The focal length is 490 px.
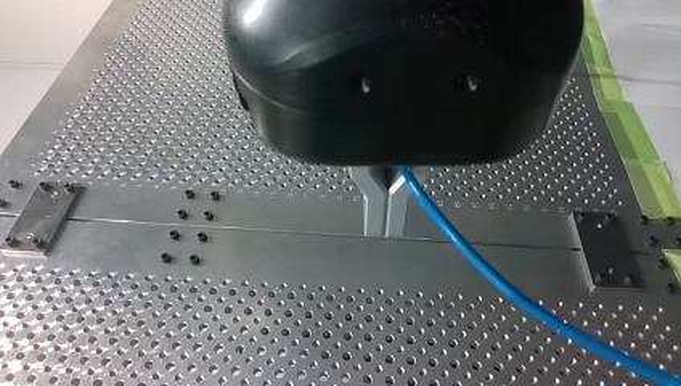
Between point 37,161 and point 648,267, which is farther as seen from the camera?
point 37,161

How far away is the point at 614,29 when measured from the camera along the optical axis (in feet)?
2.715

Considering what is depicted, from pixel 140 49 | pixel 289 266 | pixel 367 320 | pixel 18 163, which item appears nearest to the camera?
pixel 367 320

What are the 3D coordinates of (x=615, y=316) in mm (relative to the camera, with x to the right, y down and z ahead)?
(266, 106, 484)

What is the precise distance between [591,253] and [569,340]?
0.362 ft

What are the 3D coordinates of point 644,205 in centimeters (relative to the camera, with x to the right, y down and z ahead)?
(35.2, -0.4, 57.7)

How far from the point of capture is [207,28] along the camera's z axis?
0.810 metres

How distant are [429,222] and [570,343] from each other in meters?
0.187

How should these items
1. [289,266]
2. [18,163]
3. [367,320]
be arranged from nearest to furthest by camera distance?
[367,320] < [289,266] < [18,163]

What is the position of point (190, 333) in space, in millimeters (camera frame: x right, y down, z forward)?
(-149, 120, 468)

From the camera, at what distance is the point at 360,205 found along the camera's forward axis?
22.52 inches

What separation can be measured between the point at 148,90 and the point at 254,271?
0.354m

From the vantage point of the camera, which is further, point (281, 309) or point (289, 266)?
point (289, 266)

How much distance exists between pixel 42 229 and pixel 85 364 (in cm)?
17.8

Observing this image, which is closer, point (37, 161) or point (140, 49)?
point (37, 161)

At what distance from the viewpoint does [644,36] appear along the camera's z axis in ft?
2.703

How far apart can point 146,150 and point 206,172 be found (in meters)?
0.091

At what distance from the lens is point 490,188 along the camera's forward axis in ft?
1.940

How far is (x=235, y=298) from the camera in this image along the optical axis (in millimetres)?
492

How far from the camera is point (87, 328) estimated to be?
18.56 inches

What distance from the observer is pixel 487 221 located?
1.836 ft

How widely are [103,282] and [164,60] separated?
0.392m

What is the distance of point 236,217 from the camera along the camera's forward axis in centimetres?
55.8
